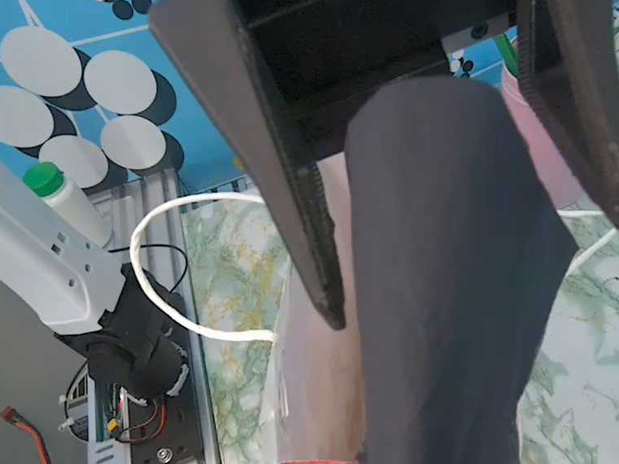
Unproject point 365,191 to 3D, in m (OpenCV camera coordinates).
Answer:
(0.012, -0.007, 0.110)

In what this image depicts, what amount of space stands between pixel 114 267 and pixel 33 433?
0.800 ft

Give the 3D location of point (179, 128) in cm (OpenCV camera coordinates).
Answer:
(-16.4, -12.4, 80.1)

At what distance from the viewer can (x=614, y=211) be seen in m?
0.117

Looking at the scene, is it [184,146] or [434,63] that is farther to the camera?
[184,146]

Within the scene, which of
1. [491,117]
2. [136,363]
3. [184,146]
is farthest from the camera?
[184,146]

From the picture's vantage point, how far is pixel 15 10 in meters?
0.677

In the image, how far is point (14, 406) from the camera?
642 mm

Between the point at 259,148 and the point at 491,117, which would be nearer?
the point at 491,117

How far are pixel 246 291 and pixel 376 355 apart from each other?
576 millimetres

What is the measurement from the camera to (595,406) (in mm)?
468

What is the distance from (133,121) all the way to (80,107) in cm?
6.1

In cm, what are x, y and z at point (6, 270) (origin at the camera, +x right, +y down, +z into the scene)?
(-21.6, 3.1, 44.2)

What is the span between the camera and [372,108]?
112 mm

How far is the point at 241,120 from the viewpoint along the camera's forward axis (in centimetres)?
13.9

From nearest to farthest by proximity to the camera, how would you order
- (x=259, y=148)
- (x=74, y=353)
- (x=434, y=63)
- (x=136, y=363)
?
1. (x=259, y=148)
2. (x=434, y=63)
3. (x=136, y=363)
4. (x=74, y=353)

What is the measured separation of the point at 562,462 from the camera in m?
0.446

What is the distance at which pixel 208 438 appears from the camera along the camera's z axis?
0.559m

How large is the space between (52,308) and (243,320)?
0.722 ft

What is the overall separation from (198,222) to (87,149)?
173 mm

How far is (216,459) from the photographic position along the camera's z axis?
0.546m

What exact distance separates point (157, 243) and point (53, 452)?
26.6cm
